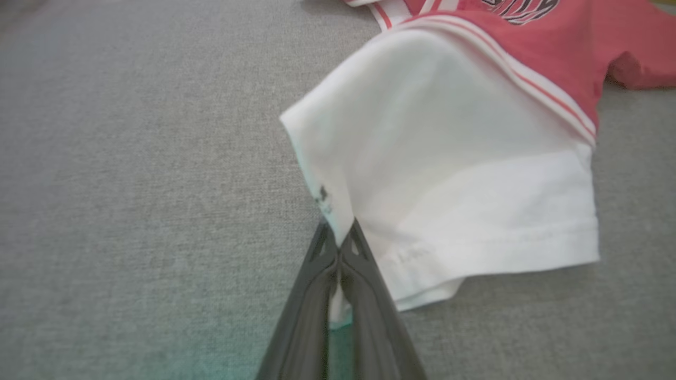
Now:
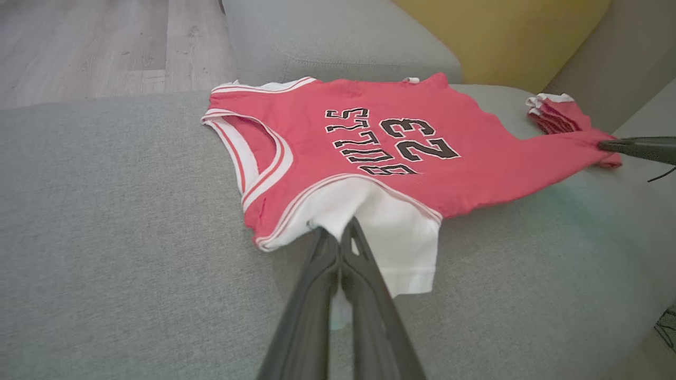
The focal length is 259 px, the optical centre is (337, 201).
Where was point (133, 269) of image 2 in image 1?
[139, 132]
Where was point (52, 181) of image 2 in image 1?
[102, 43]
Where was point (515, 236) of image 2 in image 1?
out of view
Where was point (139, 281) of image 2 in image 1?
[140, 146]
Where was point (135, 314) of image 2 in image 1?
[119, 186]
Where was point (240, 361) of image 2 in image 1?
[244, 298]
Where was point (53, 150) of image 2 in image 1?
[117, 20]
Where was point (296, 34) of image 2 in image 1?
out of view
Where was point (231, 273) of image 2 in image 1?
[266, 158]
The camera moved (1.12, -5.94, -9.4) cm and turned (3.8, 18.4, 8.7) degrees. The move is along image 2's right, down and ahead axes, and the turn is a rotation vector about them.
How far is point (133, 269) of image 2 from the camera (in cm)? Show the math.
Same point in image 1: (139, 132)
Lens distortion: small
Without the rotation = (139, 132) rotated by (-3.8, -18.4, -8.7) degrees = (-51, 176)
Shift in x = -51 - 133 = -184 px
Pixels from centre = -51 - 337 = -388 px
Depth = (focal length * move right - pixels from centre * move ahead) / shift = (259 * 1.12 - (-388) * (-9.4)) / (-184) = (290.08 - 3647.2) / (-184) = -3357.12 / (-184) = 18.2 cm
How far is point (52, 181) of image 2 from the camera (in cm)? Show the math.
Same point in image 1: (102, 43)
Lens distortion: too large to triangulate
Estimated depth ≈ 21.6 cm
